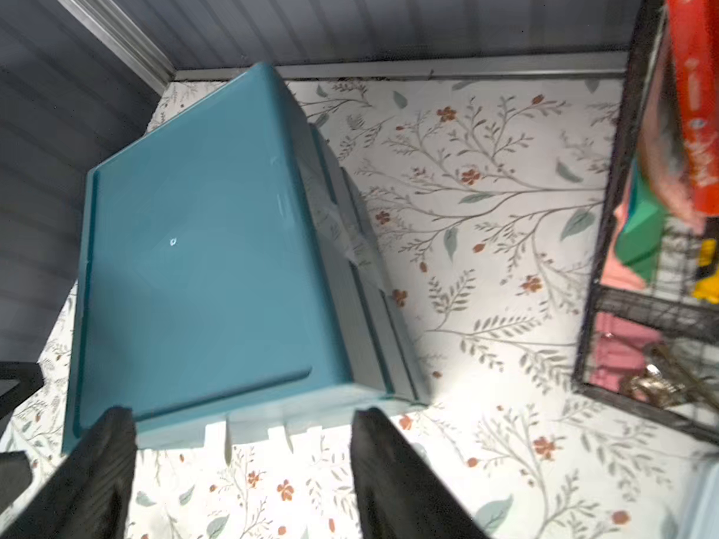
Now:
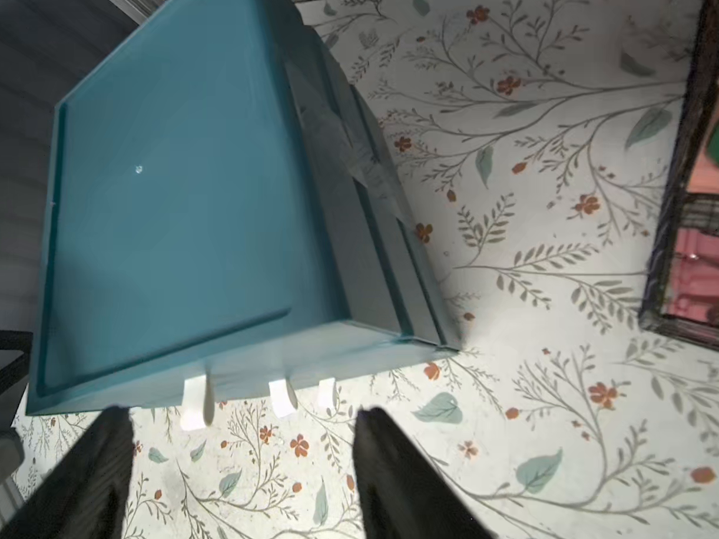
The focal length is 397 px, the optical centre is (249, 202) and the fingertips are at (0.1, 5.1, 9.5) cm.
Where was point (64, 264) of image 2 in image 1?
[95, 319]
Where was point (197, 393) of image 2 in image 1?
[217, 436]
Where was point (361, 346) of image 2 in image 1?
[351, 401]
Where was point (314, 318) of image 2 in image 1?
[325, 381]
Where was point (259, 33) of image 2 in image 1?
[281, 144]
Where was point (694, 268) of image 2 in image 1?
[609, 344]
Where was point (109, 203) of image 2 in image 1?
[144, 271]
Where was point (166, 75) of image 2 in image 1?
[197, 165]
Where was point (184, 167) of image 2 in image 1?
[214, 249]
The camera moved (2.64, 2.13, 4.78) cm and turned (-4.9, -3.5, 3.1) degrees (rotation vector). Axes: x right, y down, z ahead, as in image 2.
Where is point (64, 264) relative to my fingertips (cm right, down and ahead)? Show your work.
Same point in image 1: (95, 319)
Lens distortion: small
Without the rotation = (95, 319) rotated by (4.9, 3.5, -3.1) degrees = (131, 288)
Shift in x = 131 − 64 = 67 px
Pixels from centre = 131 − 249 = -118 px
Depth = (focal length × move right − pixels from centre × move ahead) / shift = (397 × 2.64 − (-118) × 4.78) / 67 = (1048.08 − (-564.04)) / 67 = 1612.12 / 67 = 24.1 cm
Right of the camera ≈ -11.2 cm
Down from the camera ≈ 3.5 cm
Offset = (right, down, depth) − fingertips = (-11.2, 3.5, 24.1) − (0.1, 5.1, 9.5) = (-11.3, -1.6, 14.6) cm
Between the fingers? no
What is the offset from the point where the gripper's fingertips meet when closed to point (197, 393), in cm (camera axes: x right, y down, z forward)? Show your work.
Same point in image 1: (217, 436)
Lens distortion: small
Without the rotation = (217, 436) rotated by (4.9, 3.5, -3.1) degrees = (253, 393)
Shift in x = 253 − 197 = 56 px
Pixels from centre = 253 − 249 = 4 px
Depth = (focal length × move right − pixels from centre × move ahead) / shift = (397 × 2.64 − 4 × 4.78) / 56 = (1048.08 − 19.12) / 56 = 1028.96 / 56 = 18.4 cm
Right of the camera ≈ -2.4 cm
Down from the camera ≈ 8.3 cm
Offset = (right, down, depth) − fingertips = (-2.4, 8.3, 18.4) − (0.1, 5.1, 9.5) = (-2.5, 3.2, 8.9) cm
Between the fingers? no
